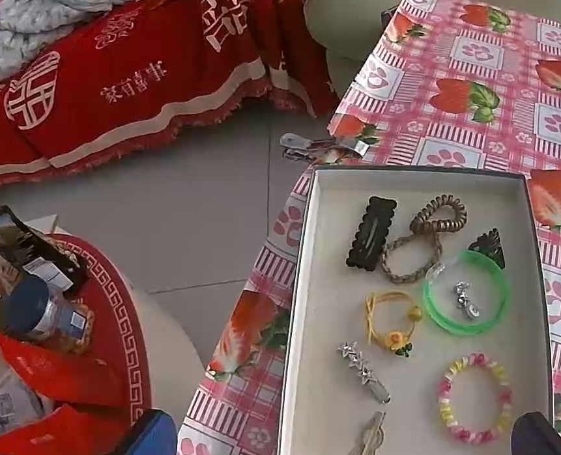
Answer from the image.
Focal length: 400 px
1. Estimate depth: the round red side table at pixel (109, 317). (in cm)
about 63.9 cm
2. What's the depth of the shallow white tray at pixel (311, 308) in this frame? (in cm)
about 34.7 cm
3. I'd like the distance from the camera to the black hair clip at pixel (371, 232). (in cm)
about 36.5 cm
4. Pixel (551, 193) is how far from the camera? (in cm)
about 35.4 cm
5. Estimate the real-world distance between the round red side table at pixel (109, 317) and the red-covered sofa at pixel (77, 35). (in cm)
about 99.1 cm
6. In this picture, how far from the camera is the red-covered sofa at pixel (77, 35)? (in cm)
about 109.6 cm
